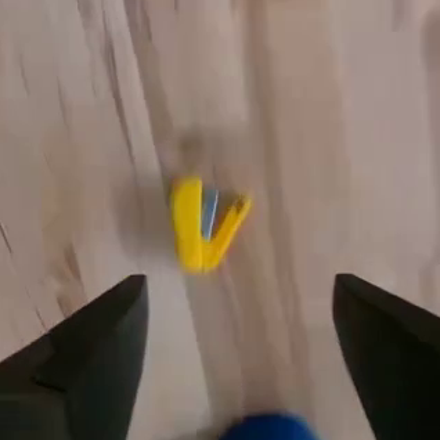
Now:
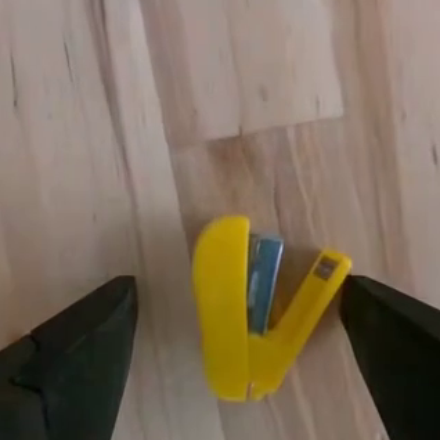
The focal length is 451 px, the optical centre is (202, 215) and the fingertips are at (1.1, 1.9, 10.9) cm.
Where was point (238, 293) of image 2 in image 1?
[196, 223]
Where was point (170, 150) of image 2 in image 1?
[154, 140]
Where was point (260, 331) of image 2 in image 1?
[207, 239]
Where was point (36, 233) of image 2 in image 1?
[78, 189]
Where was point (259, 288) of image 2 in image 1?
[206, 215]
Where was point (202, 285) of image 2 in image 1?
[177, 220]
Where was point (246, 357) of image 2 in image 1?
[201, 253]
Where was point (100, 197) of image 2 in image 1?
[114, 168]
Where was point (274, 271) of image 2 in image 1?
[214, 207]
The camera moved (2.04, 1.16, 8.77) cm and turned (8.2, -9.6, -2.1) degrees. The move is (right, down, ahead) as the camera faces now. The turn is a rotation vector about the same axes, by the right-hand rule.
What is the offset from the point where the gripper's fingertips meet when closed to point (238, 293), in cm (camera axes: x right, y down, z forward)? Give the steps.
Same point in image 1: (196, 223)
Lens distortion: small
Corrected for the turn = (196, 223) rotated by (-8.2, 9.6, 2.1) degrees = (271, 290)
Disparity in x = 271 - 238 = 33 px
Pixels from centre = 271 - 202 = 69 px
Depth = (focal length * move right - pixels from centre * move ahead) / disparity = (451 * 2.04 - 69 * 8.77) / 33 = (920.04 - 605.13) / 33 = 314.91 / 33 = 9.5 cm
Right of the camera = (x - centre x) * depth / focal length = (238 - 202) * 9.5 / 451 = 0.8 cm
Down from the camera = (y - centre y) * depth / focal length = (293 - 215) * 9.5 / 451 = 1.6 cm
From the fingertips = (right, down, depth) - fingertips = (0.8, 1.6, 9.5) - (1.1, 1.9, 10.9) = (-0.3, -0.3, -1.4) cm
If I closed now, would that point be between the fingertips? yes
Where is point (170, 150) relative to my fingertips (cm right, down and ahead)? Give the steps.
Same point in image 1: (154, 140)
Lens distortion: small
Corrected for the turn = (154, 140) rotated by (-8.2, 9.6, 2.1) degrees = (232, 205)
Disparity in x = 232 - 170 = 62 px
Pixels from centre = 232 - 202 = 30 px
Depth = (focal length * move right - pixels from centre * move ahead) / disparity = (451 * 2.04 - 30 * 8.77) / 62 = (920.04 - 263.1) / 62 = 656.94 / 62 = 10.6 cm
Right of the camera = (x - centre x) * depth / focal length = (170 - 202) * 10.6 / 451 = -0.8 cm
Down from the camera = (y - centre y) * depth / focal length = (150 - 215) * 10.6 / 451 = -1.5 cm
From the fingertips = (right, down, depth) - fingertips = (-0.8, -1.5, 10.6) - (1.1, 1.9, 10.9) = (-1.9, -3.4, -0.3) cm
If I closed now, would that point be between the fingertips? no
